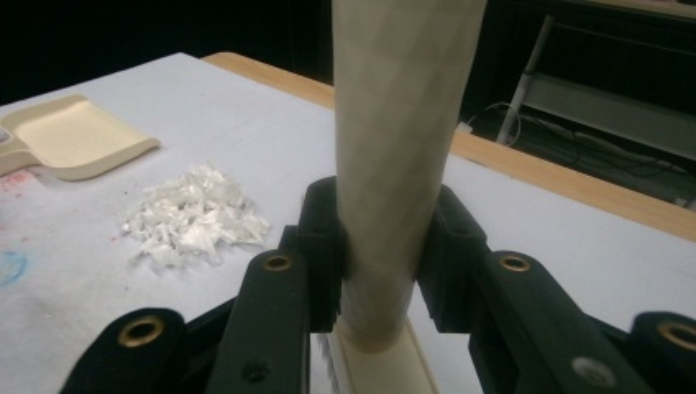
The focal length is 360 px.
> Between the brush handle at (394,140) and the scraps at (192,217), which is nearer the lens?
the brush handle
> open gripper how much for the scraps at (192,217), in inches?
roughly 3.8 in
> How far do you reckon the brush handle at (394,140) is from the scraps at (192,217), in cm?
roughly 29.8 cm
